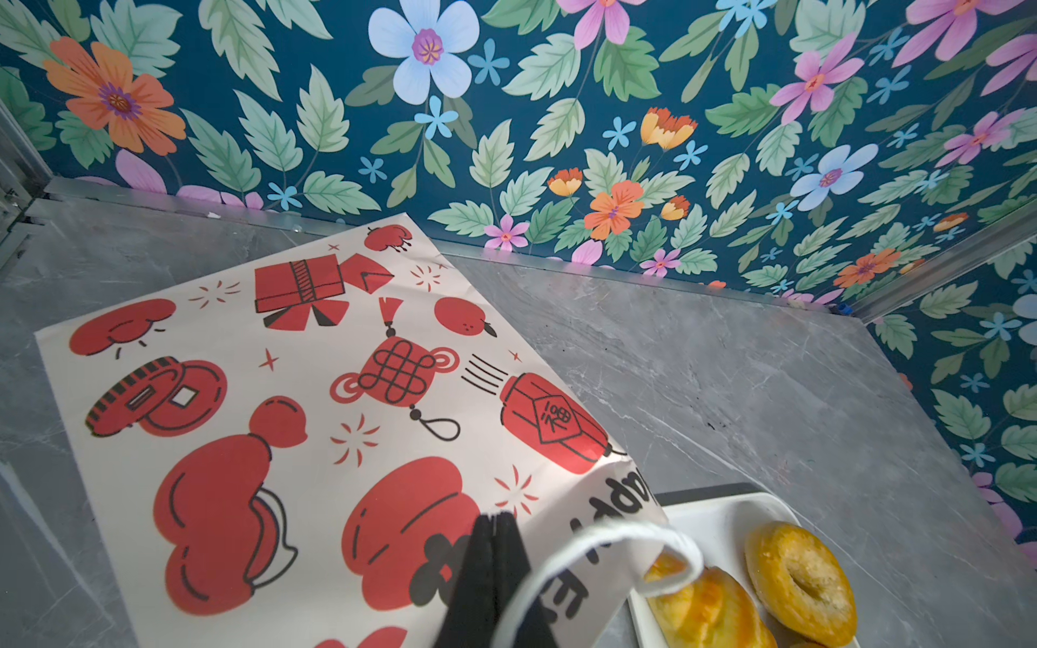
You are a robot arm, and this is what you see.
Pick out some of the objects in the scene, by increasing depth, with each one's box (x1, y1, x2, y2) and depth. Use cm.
golden bread roll: [645, 553, 777, 648]; 26.7 cm
bagel: [745, 522, 857, 648]; 32.5 cm
white tray: [629, 484, 804, 648]; 35.6 cm

